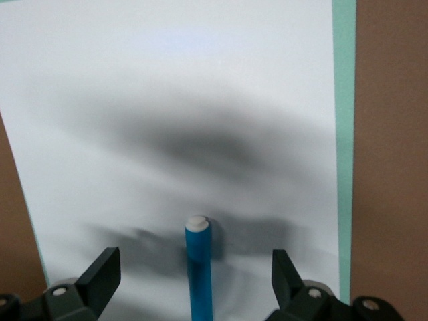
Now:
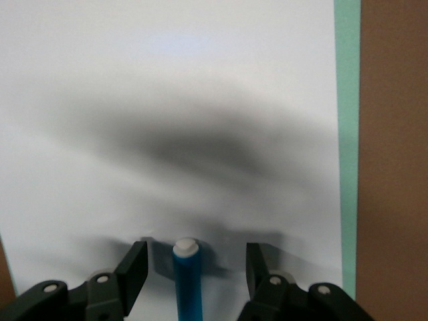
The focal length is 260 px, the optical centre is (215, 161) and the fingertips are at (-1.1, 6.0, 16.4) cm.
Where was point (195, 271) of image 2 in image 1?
[205, 246]
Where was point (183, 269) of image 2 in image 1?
[194, 243]
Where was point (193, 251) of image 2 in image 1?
[204, 226]
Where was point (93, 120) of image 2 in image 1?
[103, 116]
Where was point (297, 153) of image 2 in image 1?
[295, 151]
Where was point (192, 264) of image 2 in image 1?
[202, 239]
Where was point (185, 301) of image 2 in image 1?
[196, 276]
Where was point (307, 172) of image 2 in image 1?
[304, 169]
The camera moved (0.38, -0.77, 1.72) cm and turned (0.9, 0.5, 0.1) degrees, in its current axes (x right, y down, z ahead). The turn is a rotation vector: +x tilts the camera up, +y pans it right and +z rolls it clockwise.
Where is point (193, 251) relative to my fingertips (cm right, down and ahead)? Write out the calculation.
Same point in image 1: (204, 226)
Lens distortion: small
Without the rotation = (204, 226) rotated by (-0.9, -0.5, -0.1) degrees = (202, 230)
Parallax in y = 230 - 251 = -21 px
Pixels from centre = 230 - 161 = 69 px
Depth = (focal length * move down - pixels from centre * move ahead) / parallax = (260 * (-0.77) - 69 * 1.72) / (-21) = (-200.2 - 118.68) / (-21) = -318.88 / (-21) = 15.2 cm
Right of the camera = (x - centre x) * depth / focal length = (193 - 215) * 15.2 / 260 = -1.3 cm
Down from the camera = (y - centre y) * depth / focal length = (251 - 161) * 15.2 / 260 = 5.3 cm
Offset = (right, down, depth) - fingertips = (-1.3, 5.3, 15.2) - (-1.1, 6.0, 16.4) = (-0.2, -0.7, -1.2) cm
Between the fingers? yes
